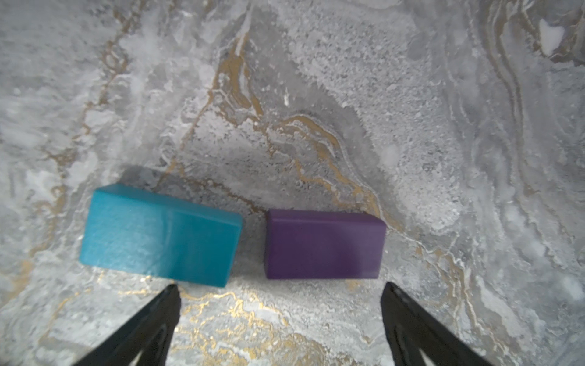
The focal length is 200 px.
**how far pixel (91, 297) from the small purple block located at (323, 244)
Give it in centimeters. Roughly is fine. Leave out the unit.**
12

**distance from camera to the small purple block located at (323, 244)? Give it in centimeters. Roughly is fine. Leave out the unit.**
10

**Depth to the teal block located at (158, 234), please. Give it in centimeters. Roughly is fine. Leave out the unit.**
9

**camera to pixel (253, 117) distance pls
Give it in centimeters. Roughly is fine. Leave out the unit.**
10

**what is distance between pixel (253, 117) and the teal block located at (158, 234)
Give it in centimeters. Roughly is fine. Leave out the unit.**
6

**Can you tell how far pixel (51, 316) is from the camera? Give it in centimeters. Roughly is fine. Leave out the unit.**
10

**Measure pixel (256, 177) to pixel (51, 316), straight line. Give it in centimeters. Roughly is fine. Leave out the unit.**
11

